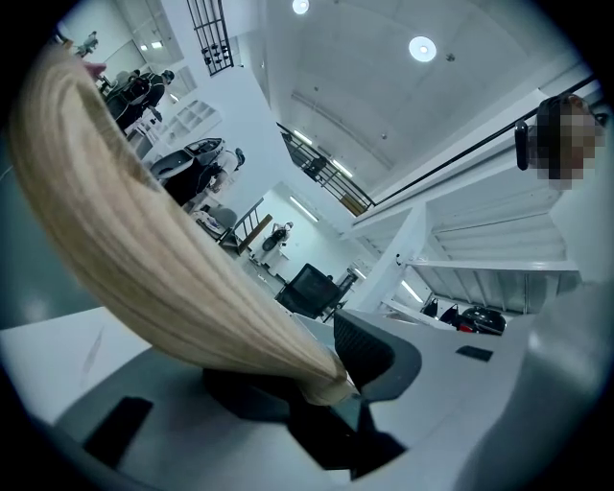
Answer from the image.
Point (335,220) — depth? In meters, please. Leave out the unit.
4.234
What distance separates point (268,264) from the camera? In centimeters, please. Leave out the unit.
422.5
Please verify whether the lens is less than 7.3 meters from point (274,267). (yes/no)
yes
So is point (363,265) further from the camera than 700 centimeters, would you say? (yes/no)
no
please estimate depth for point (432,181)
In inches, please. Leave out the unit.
56.5
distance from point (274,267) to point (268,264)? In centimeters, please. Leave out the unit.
25.5
